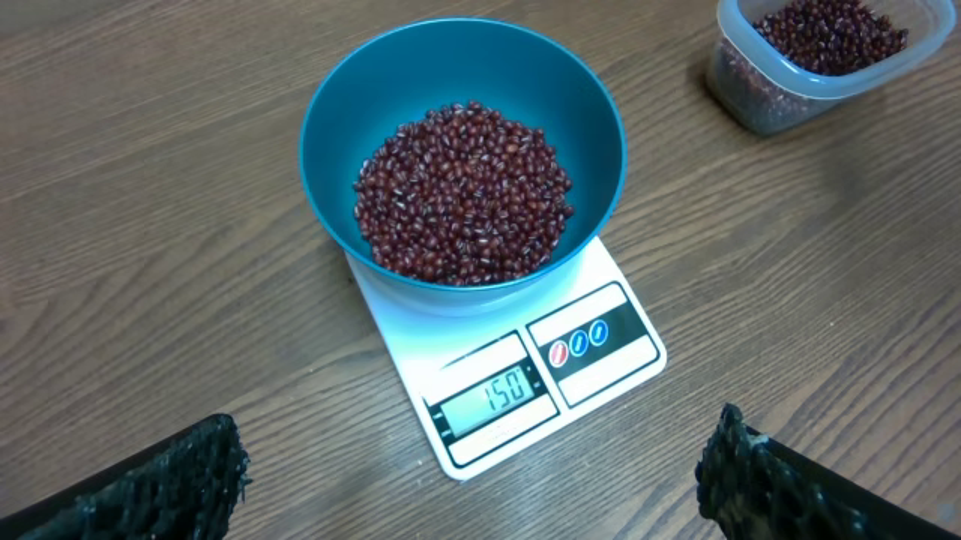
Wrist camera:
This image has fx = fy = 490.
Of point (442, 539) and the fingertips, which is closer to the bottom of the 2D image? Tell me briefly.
Point (442, 539) is closer to the bottom edge than the fingertips.
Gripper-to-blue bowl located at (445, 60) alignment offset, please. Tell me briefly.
Shift it 2.3 centimetres to the left and 5.7 centimetres up.
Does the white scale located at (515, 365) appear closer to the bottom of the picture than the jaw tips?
No.
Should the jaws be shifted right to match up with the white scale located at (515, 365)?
Yes.
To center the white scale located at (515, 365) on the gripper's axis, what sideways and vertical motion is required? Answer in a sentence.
The gripper should go 2.0 centimetres to the right and 10.6 centimetres down.
